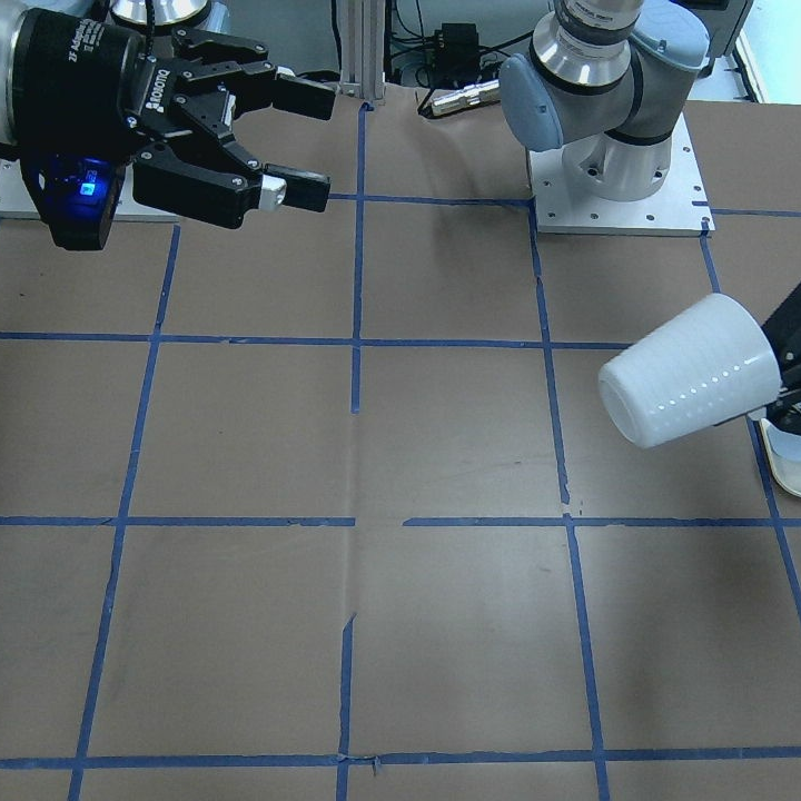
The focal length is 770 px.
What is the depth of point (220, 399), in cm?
91.8
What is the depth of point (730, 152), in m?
1.164
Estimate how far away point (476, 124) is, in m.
1.164
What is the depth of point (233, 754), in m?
0.733
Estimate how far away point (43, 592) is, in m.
0.798
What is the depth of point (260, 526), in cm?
84.0
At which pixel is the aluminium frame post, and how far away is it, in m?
(363, 75), 1.160 m
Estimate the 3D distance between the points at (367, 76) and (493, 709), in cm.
90.1
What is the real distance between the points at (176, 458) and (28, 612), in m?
0.214
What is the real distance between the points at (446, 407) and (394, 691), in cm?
33.1
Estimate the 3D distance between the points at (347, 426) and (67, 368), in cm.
34.7
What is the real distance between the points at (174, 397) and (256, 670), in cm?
33.6
